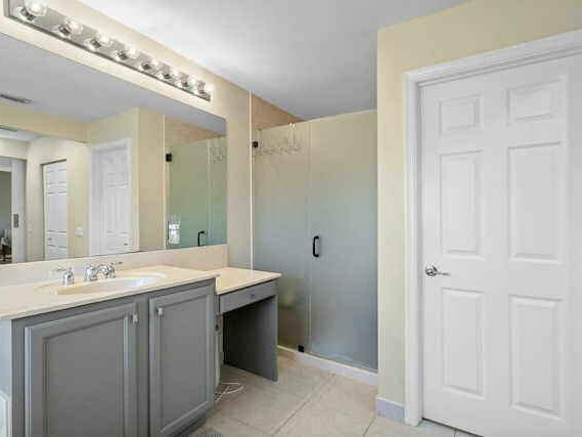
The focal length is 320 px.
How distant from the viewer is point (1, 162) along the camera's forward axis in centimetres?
155

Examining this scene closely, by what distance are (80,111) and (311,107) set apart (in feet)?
7.26

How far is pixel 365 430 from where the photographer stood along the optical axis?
185 cm

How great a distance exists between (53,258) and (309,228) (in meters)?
1.75

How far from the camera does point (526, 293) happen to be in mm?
1675

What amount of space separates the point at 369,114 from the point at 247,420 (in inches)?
87.7

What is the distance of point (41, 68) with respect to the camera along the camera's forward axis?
5.38ft

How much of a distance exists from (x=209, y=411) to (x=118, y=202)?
1418mm

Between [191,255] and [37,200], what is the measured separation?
41.3 inches

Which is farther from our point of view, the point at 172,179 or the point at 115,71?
the point at 172,179

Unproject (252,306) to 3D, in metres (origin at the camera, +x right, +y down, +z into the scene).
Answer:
(-0.31, 0.69, 2.53)

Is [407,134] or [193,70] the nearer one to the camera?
[407,134]

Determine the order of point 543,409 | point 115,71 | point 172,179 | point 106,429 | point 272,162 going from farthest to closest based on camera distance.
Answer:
1. point 272,162
2. point 172,179
3. point 115,71
4. point 543,409
5. point 106,429

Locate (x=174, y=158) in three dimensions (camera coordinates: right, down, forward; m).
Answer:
(-0.86, -0.45, 2.35)

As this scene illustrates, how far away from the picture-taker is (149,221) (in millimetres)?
2153

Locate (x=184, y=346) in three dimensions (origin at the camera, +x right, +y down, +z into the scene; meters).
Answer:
(-0.57, 0.68, 1.69)

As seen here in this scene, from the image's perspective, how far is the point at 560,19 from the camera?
5.08ft

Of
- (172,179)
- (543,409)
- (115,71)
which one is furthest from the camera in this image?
(172,179)

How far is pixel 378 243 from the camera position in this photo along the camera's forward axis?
2026 mm

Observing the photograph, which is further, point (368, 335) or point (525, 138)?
point (368, 335)

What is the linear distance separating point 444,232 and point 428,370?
828 mm

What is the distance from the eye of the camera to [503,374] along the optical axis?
1.73m

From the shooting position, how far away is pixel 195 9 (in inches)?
71.4
